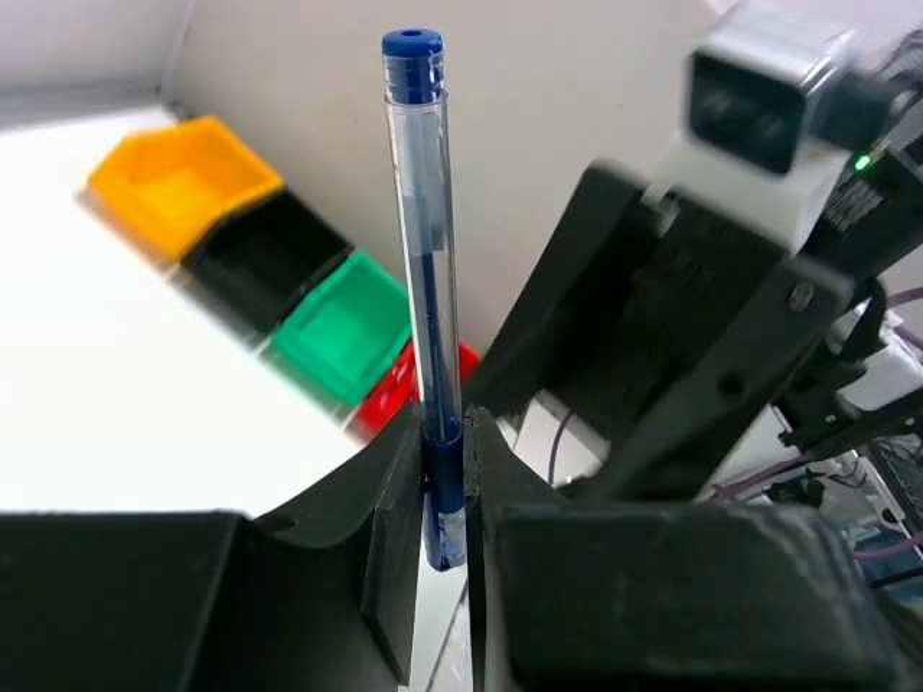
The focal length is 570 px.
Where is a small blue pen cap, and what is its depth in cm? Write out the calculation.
Location: (411, 51)
Edge pixels: (411, 29), (414, 104)
Size in the image = √((414 - 411)² + (104 - 29)²) = 75 px
Actual size ≈ 1.0 cm
Depth = focal length × actual size / size in the image = 570 × 1.0 / 75 = 7.6 cm
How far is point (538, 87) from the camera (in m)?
0.723
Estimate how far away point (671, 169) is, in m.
0.199
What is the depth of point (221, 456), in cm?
53.7
